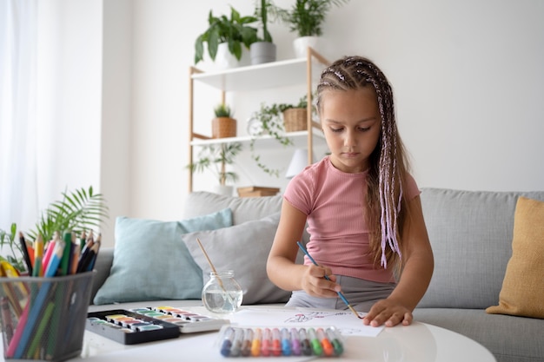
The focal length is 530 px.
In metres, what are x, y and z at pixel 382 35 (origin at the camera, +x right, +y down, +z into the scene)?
(0.62, -0.82, 3.00)

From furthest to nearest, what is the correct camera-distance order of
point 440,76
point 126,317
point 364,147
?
point 440,76, point 364,147, point 126,317

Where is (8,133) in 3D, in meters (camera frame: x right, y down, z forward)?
(-1.52, -0.28, 3.08)

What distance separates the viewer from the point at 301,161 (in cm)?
285

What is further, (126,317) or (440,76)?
(440,76)

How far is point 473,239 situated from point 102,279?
139 centimetres

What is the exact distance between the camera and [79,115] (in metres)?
3.53

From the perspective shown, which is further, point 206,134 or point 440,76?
point 206,134

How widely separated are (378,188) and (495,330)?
2.03 ft

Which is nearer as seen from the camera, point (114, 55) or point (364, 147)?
point (364, 147)

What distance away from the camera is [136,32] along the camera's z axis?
12.4 feet

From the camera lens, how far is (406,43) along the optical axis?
294 centimetres

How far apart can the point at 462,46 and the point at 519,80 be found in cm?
34

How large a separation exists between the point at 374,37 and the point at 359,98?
6.44 feet

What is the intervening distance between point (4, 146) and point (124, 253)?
4.99 feet

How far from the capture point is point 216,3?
350 centimetres

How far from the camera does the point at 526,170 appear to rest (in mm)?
2621

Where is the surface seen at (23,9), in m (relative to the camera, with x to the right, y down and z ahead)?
(-1.50, -1.03, 3.20)

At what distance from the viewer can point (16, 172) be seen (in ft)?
10.2

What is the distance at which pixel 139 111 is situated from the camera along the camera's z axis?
3730 millimetres

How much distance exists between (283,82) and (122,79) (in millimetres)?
1210

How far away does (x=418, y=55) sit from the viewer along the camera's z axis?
9.53 feet

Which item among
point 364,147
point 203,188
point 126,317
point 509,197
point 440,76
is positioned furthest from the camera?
point 203,188
